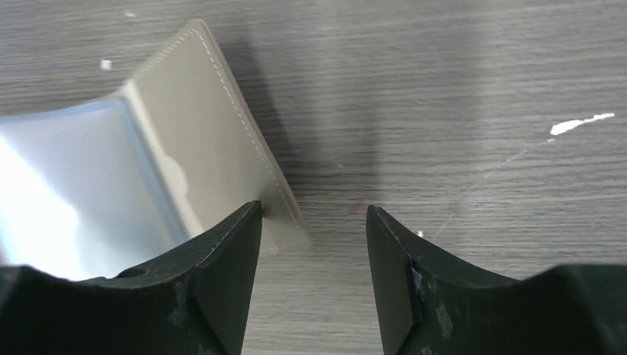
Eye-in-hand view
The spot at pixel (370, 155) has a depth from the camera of 167 mm.
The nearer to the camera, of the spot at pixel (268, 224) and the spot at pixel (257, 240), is the spot at pixel (257, 240).
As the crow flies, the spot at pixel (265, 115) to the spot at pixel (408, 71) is 73 mm.
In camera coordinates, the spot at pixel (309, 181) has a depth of 174 mm.
